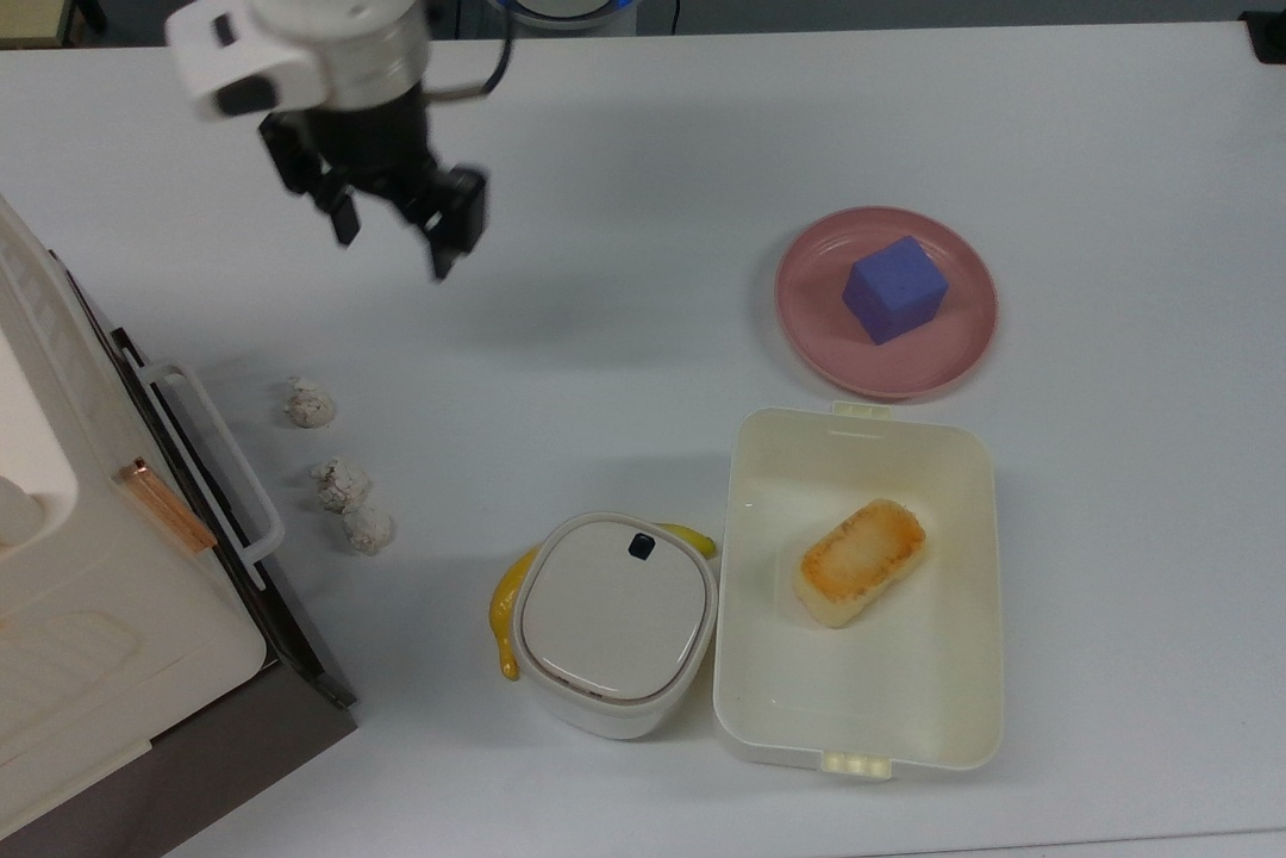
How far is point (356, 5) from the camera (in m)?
0.50
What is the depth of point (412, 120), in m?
0.59
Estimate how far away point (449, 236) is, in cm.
67.1
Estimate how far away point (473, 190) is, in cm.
62.8
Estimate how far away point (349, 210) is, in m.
0.71
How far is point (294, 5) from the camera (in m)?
0.49
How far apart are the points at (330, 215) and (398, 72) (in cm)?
17.7
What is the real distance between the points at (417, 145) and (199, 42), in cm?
12.5
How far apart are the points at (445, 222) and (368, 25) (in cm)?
17.7
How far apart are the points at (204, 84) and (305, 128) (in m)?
0.07
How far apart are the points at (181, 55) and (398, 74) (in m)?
0.10
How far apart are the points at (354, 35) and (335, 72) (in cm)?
2.5
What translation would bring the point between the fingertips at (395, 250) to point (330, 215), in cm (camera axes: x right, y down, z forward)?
-3.6, -1.9, -2.9
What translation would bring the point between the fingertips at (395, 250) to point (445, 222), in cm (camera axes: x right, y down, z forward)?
4.3, -1.0, -4.8
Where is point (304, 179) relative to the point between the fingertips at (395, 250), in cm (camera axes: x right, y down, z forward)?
-4.8, -3.8, -4.4
